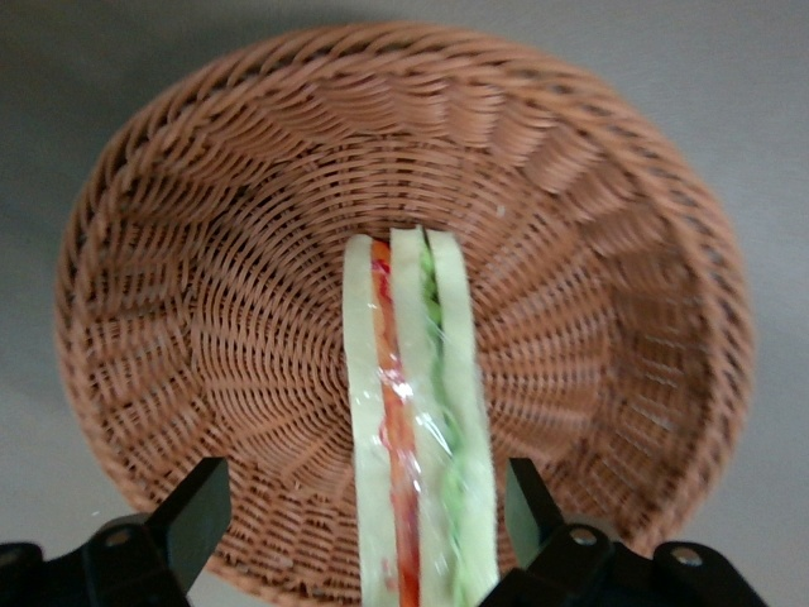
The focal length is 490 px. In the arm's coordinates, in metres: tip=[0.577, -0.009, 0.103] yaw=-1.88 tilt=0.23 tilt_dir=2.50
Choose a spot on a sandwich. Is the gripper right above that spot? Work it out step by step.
Sandwich: at (412, 430)
Where the gripper would land: (374, 453)
Error right in the image ≈ 0.013 m
Error up in the image ≈ 0.006 m
Image right, in the arm's axes = (cos(yaw), sin(yaw)) = (cos(-1.88), sin(-1.88)) = (-0.304, -0.953)
Image up, in the arm's axes = (-sin(yaw), cos(yaw)) = (0.953, -0.304)
Move = error right × image right + error up × image up = 0.013 × (-0.304, -0.953) + 0.006 × (0.953, -0.304) = (0.002, -0.014) m
Goal = tip + move = (0.577, -0.009) + (0.002, -0.014) = (0.579, -0.023) m
Length of the move = √(0.002² + (-0.014)²) = 0.014 m
Lined up (within 0.02 m)? 0.014 < 0.02, so yes
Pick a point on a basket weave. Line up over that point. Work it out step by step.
Basket weave: at (191, 291)
Where the gripper would land: (374, 453)
Error right in the image ≈ -0.102 m
Error up in the image ≈ 0.028 m
Image right, in the arm's axes = (cos(yaw), sin(yaw)) = (cos(-1.88), sin(-1.88)) = (-0.304, -0.953)
Image up, in the arm's axes = (-sin(yaw), cos(yaw)) = (0.953, -0.304)
Move = error right × image right + error up × image up = -0.102 × (-0.304, -0.953) + 0.028 × (0.953, -0.304) = (0.058, 0.089) m
Goal = tip + move = (0.577, -0.009) + (0.058, 0.089) = (0.635, 0.080) m
Length of the move = √(0.058² + 0.089²) = 0.106 m
Lined up before moving (within 0.02 m)? 0.106 ≥ 0.02, so no
